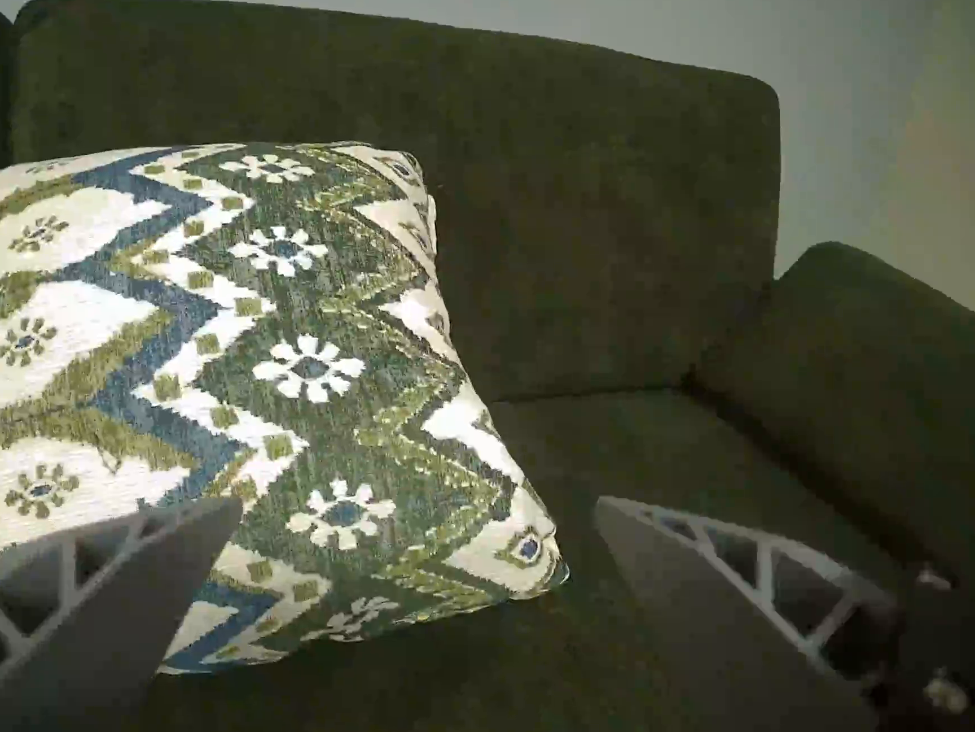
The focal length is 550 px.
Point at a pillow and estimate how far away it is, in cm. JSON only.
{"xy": [215, 320], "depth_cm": 30.7}
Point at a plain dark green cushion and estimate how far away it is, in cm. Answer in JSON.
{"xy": [606, 188], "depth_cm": 64.4}
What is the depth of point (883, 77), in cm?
115.8
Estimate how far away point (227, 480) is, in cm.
28.8
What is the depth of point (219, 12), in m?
0.519
